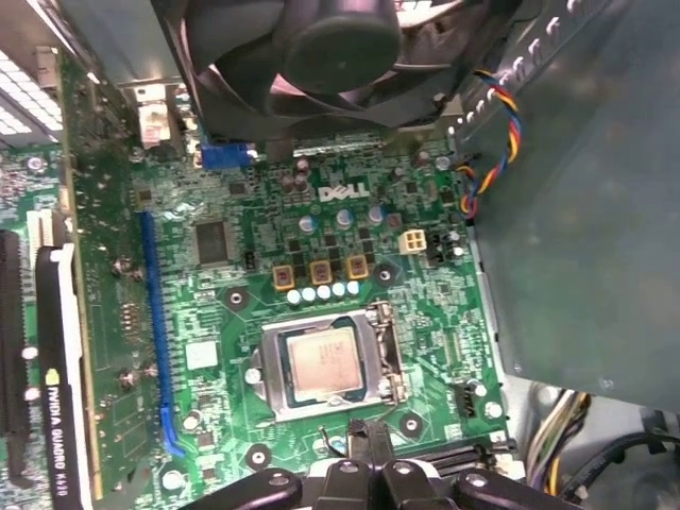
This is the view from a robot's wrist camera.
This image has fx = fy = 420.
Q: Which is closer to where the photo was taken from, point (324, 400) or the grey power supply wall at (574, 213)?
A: the grey power supply wall at (574, 213)
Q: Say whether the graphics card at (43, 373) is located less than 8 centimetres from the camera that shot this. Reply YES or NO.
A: NO
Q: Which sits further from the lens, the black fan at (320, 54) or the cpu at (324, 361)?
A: the cpu
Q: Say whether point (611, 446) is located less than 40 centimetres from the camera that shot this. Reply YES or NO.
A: YES
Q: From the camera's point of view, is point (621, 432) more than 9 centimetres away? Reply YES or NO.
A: YES
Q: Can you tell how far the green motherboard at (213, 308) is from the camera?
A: about 20.3 centimetres
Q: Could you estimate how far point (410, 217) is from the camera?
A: about 22.4 centimetres
